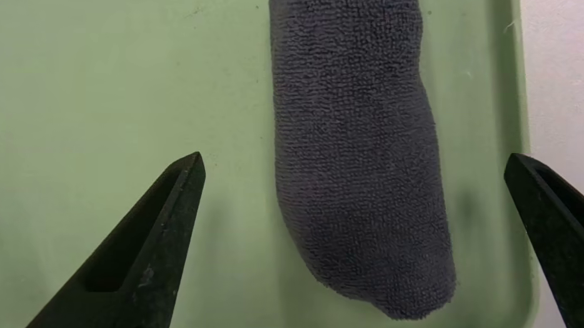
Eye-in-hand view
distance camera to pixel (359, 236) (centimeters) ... 12.7
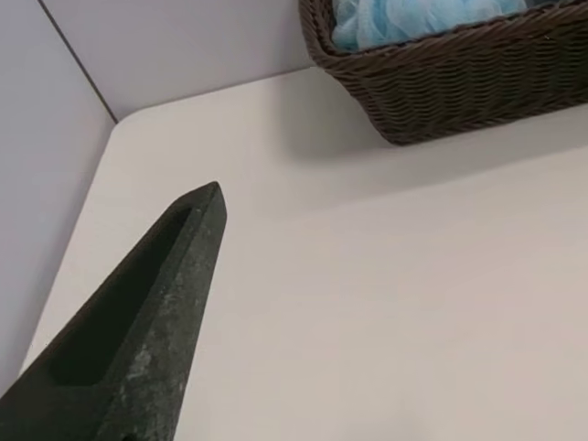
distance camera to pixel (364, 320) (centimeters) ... 34.4
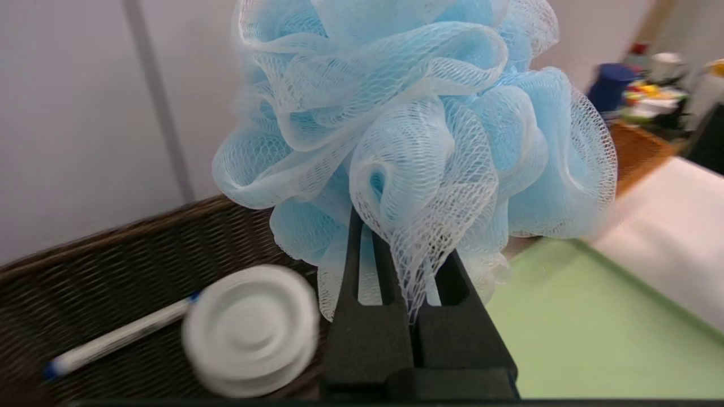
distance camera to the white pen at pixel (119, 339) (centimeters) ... 32.1
